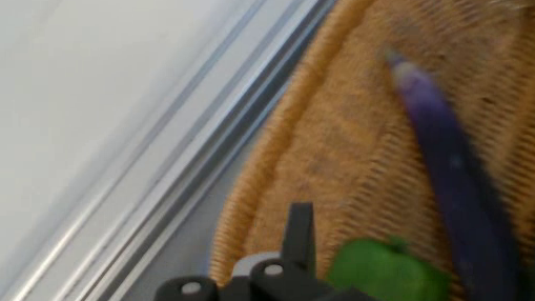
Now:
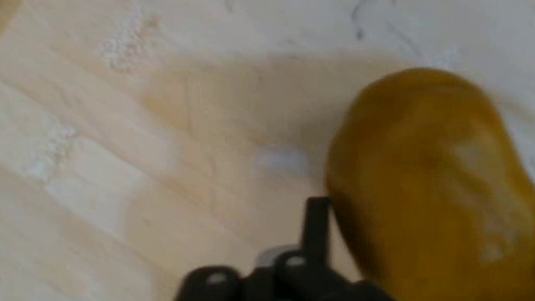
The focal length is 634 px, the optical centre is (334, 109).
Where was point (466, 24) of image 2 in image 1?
out of view
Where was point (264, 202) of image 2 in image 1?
out of view
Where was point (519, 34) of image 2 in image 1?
out of view
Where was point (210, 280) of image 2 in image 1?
on the gripper
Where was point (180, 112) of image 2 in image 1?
out of view
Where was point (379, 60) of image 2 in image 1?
out of view
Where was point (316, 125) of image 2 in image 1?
out of view
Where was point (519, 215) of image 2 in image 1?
out of view
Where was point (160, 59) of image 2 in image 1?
out of view
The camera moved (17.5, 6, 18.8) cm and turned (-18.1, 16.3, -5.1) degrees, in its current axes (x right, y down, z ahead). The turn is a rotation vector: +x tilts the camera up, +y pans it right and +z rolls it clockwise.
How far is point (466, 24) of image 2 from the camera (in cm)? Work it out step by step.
In image 1: out of view, so can't triangulate
Depth ≈ 22.4 cm
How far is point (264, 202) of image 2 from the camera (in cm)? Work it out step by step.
In image 1: out of view, so can't triangulate
Depth ≈ 22.7 cm
